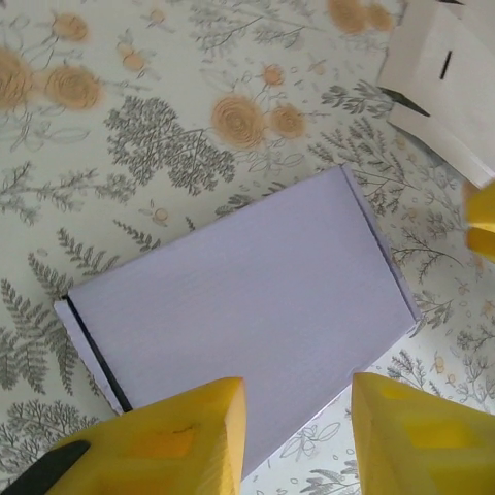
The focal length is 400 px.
1. Could you estimate how far the paper box @ x=285, y=296 is from the fingertips of the gripper, in cm?
I'd put it at 15.4 centimetres.
